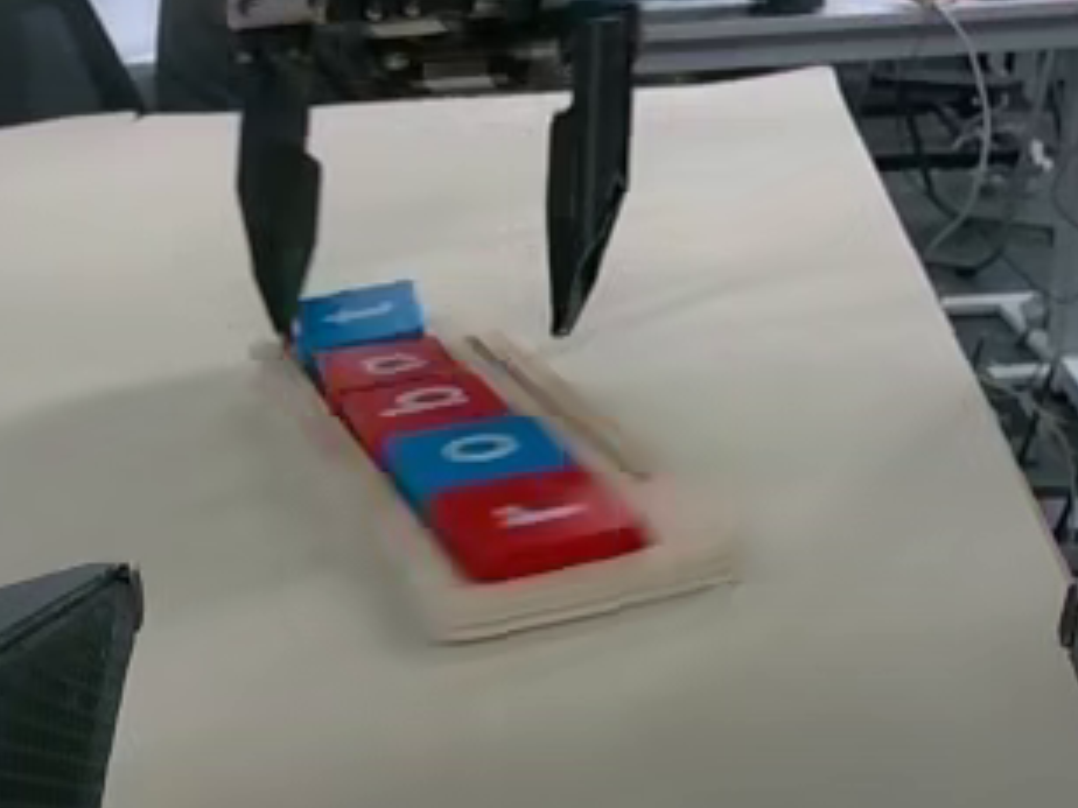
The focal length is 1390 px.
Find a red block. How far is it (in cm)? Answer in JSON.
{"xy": [533, 526], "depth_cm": 26.2}
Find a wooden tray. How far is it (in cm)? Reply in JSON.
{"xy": [698, 554], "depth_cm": 25.9}
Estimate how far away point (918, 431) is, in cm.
31.0
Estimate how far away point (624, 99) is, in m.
0.35
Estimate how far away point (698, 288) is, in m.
0.41
